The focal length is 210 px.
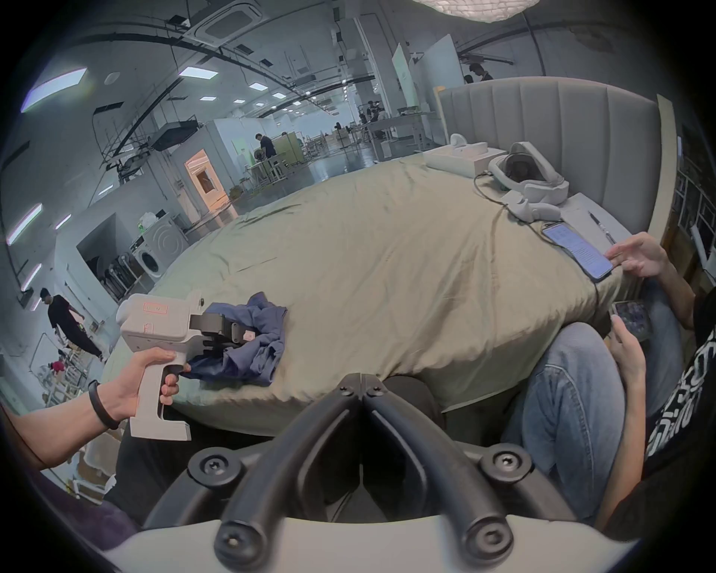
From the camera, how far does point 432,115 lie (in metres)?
2.892

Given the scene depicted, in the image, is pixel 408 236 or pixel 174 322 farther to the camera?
pixel 408 236

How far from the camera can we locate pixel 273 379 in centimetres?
26.9

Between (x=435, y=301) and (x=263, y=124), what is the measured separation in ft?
25.506

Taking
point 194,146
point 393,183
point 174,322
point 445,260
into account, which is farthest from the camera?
point 194,146

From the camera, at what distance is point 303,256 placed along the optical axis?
497 mm

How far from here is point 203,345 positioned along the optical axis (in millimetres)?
244

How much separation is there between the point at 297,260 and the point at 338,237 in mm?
114

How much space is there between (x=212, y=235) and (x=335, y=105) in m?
6.431

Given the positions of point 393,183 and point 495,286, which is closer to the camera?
point 495,286

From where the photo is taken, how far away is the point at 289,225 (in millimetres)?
697

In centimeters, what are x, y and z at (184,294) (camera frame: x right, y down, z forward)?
(-62.8, 2.6, 60.0)

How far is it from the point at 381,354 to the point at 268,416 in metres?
0.200

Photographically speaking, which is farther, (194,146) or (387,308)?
(194,146)

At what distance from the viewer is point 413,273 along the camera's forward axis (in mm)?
344

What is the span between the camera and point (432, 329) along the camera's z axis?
0.258m

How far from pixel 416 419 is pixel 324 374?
8.33 inches

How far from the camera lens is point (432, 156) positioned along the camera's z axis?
0.719 meters

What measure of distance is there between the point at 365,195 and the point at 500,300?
22.89 inches

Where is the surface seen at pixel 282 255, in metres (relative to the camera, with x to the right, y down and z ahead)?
(-0.199, -0.083, 0.537)

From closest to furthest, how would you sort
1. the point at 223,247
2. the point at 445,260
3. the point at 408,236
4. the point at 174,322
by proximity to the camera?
the point at 174,322
the point at 445,260
the point at 408,236
the point at 223,247

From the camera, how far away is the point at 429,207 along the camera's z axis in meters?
0.503

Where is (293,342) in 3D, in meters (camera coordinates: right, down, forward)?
(-0.100, 0.086, 0.312)
